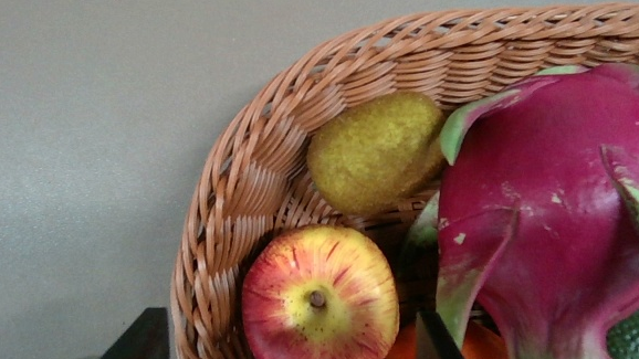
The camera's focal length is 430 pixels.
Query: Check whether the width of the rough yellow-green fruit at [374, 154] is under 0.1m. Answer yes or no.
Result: Yes
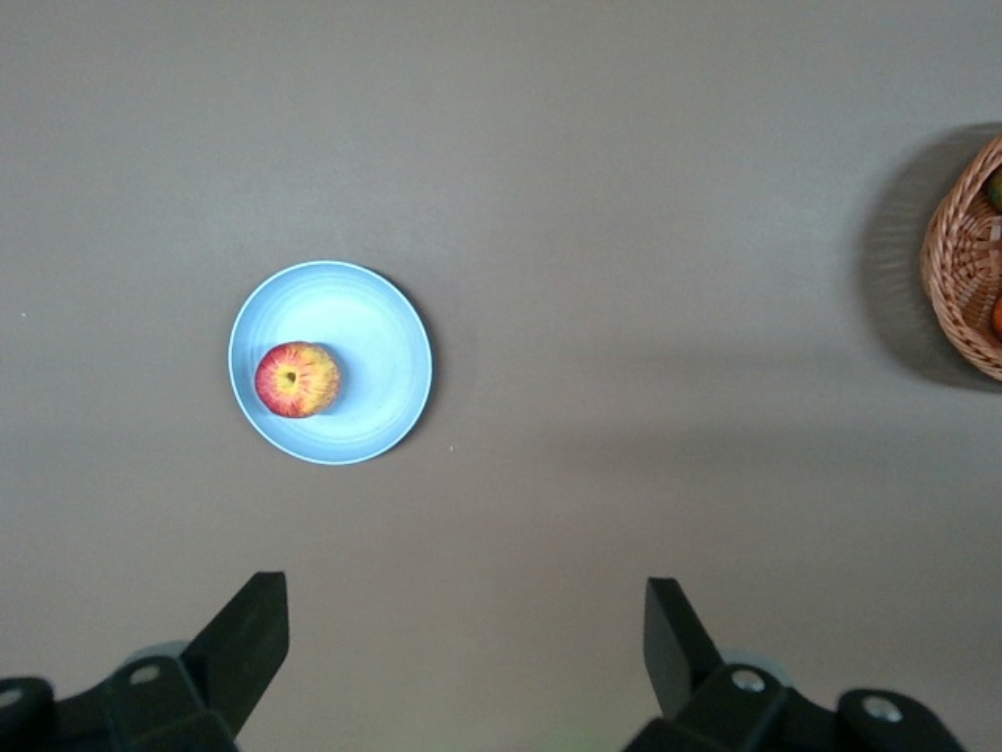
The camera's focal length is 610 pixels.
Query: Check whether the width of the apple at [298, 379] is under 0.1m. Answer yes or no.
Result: Yes
